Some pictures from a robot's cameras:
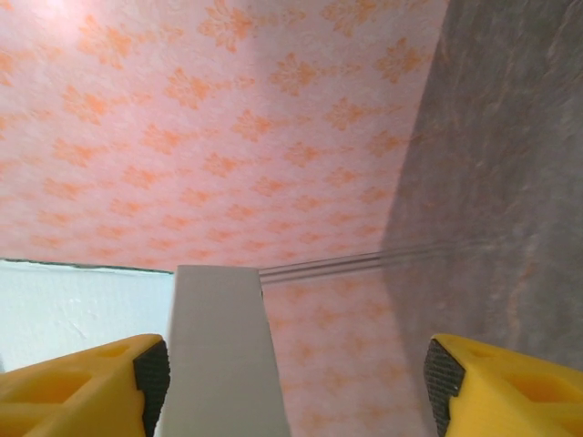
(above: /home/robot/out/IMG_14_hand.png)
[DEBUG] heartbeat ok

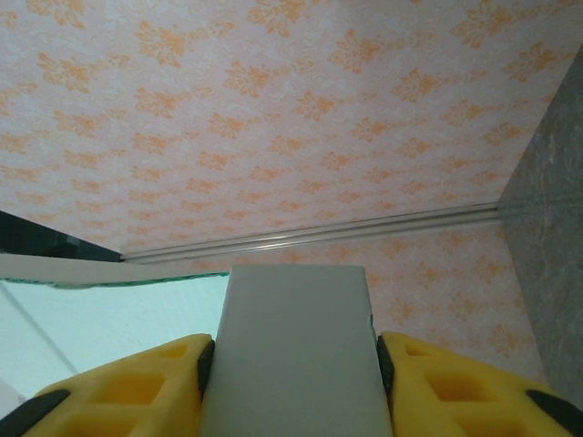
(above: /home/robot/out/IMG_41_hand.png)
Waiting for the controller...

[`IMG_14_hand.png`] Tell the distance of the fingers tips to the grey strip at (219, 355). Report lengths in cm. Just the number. 5.2
